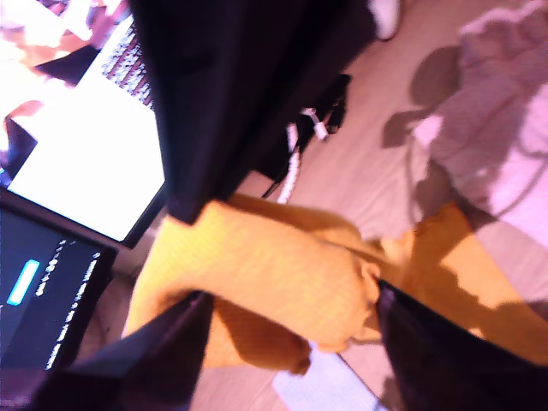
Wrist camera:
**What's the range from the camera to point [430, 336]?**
3.6 in

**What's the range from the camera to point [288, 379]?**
14.8 in

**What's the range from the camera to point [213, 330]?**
5.3 in

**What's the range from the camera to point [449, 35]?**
18.0 in

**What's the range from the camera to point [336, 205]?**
17.9 in

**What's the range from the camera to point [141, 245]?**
24.7 in

